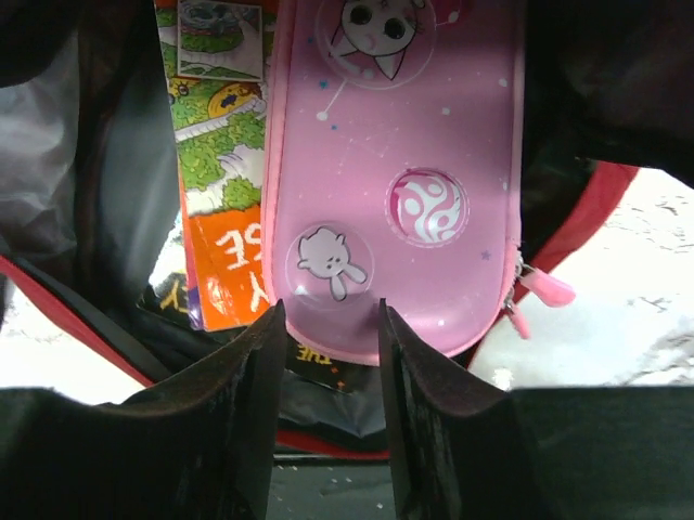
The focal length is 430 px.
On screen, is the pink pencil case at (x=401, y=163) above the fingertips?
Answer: Yes.
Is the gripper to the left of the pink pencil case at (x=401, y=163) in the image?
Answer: Yes.
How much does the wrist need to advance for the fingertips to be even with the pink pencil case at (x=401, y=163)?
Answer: 48mm.
